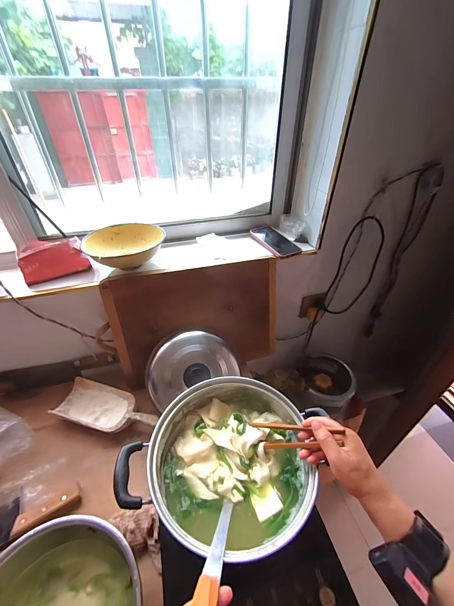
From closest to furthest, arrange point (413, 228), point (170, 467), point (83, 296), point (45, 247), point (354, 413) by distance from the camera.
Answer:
point (170, 467) → point (45, 247) → point (83, 296) → point (413, 228) → point (354, 413)

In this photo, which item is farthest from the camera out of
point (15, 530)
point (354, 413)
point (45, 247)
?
point (354, 413)

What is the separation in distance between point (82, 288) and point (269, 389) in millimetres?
542

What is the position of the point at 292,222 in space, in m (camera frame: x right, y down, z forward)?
(0.194, -0.237, 0.783)

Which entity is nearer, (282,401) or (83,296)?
(282,401)

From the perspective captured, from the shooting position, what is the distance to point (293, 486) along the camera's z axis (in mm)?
415

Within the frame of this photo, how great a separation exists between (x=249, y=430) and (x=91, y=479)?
36.8 cm

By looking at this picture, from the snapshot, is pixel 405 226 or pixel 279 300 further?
pixel 279 300

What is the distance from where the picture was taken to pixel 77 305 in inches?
27.75

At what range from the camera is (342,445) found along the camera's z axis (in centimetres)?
35.0

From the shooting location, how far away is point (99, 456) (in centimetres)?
59.0

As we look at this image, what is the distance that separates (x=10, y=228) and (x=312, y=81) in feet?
2.618

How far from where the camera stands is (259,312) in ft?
2.420

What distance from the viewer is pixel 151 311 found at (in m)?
0.647

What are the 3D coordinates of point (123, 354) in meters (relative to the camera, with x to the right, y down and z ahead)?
(-0.263, 0.131, 0.675)

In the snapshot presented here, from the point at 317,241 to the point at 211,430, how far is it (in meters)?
0.563

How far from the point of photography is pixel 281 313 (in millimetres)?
984

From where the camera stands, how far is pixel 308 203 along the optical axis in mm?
738

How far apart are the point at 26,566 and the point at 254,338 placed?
61.8cm

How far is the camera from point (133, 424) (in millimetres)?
651

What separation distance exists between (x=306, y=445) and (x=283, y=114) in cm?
74.5

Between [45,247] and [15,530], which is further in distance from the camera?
[45,247]

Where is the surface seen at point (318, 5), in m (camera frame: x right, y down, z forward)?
(0.198, -0.640, 0.571)
